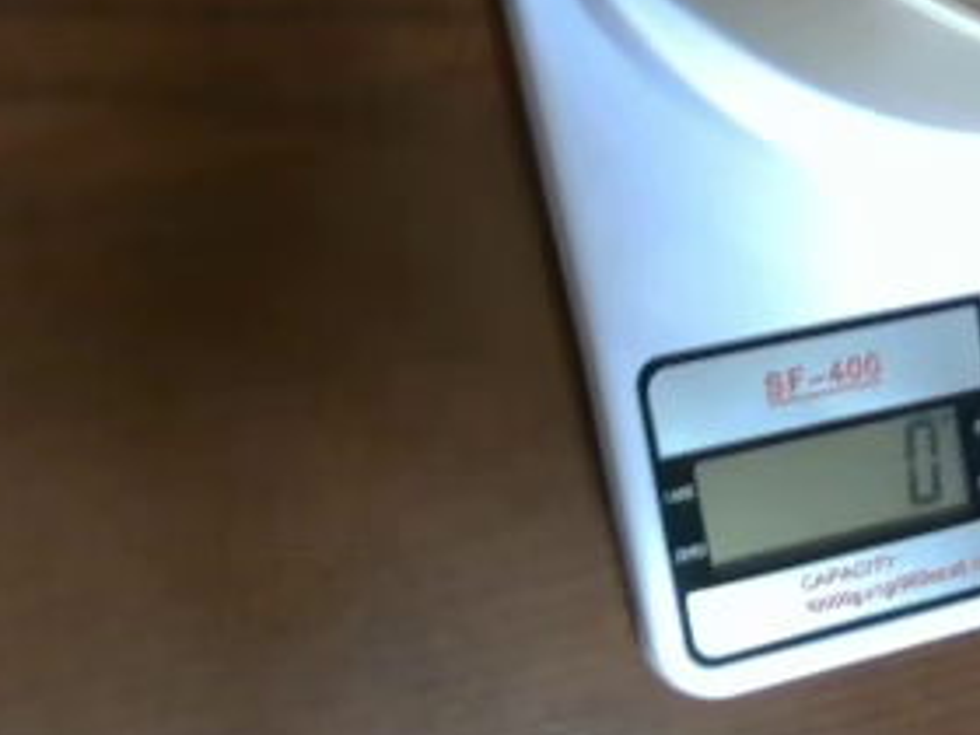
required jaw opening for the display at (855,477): 1.8 centimeters
